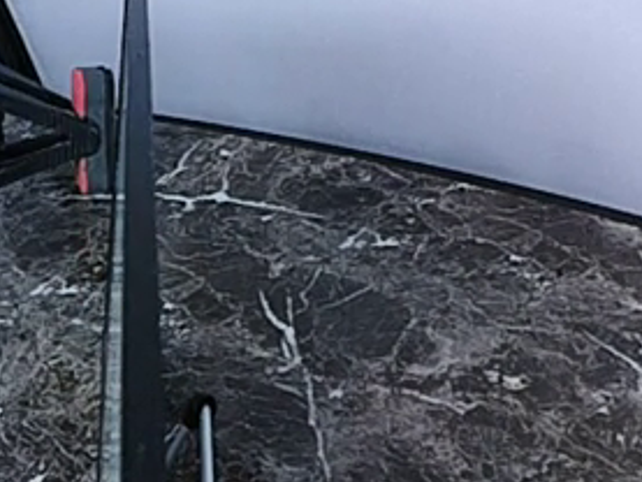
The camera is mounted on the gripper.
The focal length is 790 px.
Distance of the spot at pixel [571, 195] from the lens? Give it in meters. Roughly is fine.
Answer: 0.61 m
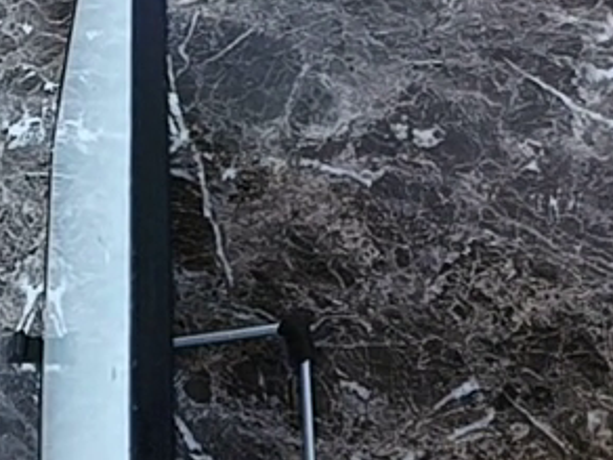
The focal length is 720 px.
Distance of the spot at pixel [341, 349] from the lens? Give it in meters. Roughly is fine.
Answer: 0.34 m
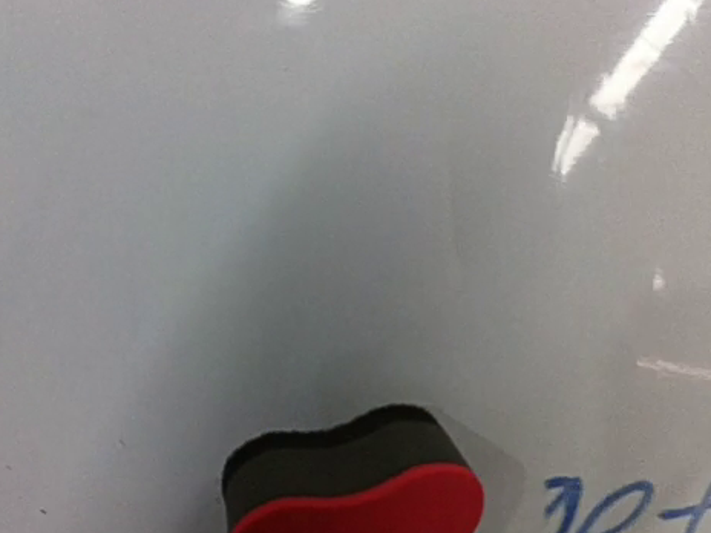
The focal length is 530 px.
Distance of the spot at pixel [550, 319] from the lens? Give it in meters. Roughly is fine.
Answer: 0.09 m
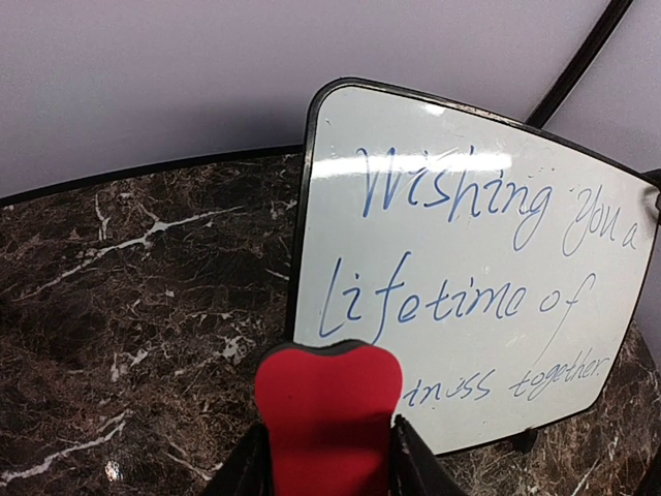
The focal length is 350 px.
Distance of the spot at pixel [483, 466] from the lens? Give it in meters. Roughly is fine.
Answer: 0.31 m
